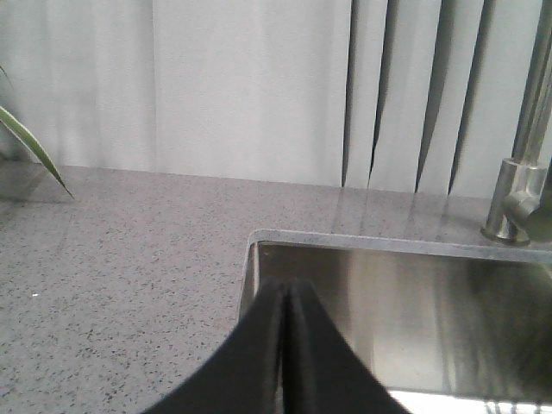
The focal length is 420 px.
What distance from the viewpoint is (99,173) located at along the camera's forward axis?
598 mm

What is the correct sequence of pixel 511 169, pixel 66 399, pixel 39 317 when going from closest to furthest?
pixel 66 399 → pixel 39 317 → pixel 511 169

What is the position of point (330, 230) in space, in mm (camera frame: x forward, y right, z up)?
(486, 73, -50)

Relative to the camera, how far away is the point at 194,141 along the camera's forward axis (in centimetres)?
60.8

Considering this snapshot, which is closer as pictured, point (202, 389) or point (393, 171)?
point (202, 389)

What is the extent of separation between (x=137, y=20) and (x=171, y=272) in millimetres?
354

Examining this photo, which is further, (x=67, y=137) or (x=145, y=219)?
(x=67, y=137)

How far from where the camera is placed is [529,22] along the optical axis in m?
0.535

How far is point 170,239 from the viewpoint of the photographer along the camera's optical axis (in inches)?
16.98

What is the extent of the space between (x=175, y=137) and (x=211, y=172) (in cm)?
7.1

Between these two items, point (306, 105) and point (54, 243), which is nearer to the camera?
point (54, 243)

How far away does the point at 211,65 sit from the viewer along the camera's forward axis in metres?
0.571

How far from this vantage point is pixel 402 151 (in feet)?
1.975

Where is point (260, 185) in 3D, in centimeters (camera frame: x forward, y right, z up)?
(60.3, -1.0, 0.4)

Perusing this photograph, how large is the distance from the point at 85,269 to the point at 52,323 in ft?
0.238

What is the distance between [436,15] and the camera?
0.534m

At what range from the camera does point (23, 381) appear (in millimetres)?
250

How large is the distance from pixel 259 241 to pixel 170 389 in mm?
210

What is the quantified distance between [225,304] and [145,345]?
0.071m

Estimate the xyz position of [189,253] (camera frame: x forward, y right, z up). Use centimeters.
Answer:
(40.6, -7.5, -6.3)

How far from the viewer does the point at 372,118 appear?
0.586 metres

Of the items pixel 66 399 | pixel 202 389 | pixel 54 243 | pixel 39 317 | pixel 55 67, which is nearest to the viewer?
pixel 202 389

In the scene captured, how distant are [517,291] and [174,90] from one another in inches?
19.26
